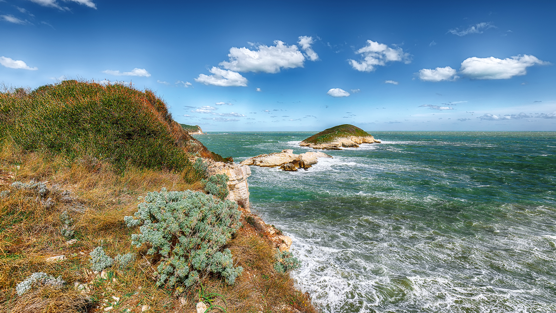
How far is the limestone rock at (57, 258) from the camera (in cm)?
338.1
